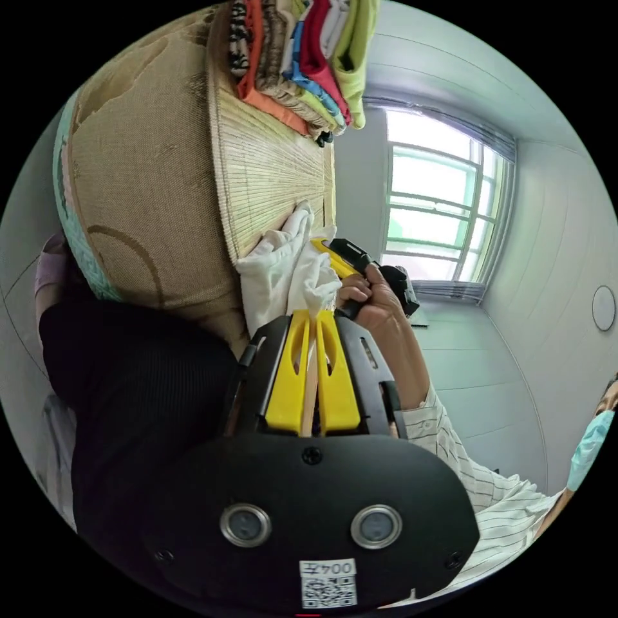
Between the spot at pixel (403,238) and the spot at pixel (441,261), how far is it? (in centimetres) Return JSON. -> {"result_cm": 146}
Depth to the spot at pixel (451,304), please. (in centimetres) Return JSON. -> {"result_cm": 488}
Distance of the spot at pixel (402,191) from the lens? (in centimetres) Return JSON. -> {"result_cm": 341}
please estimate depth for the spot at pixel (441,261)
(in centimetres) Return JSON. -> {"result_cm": 440}
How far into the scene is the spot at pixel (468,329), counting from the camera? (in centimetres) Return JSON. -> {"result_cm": 405}
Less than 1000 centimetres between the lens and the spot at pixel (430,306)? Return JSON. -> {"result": true}
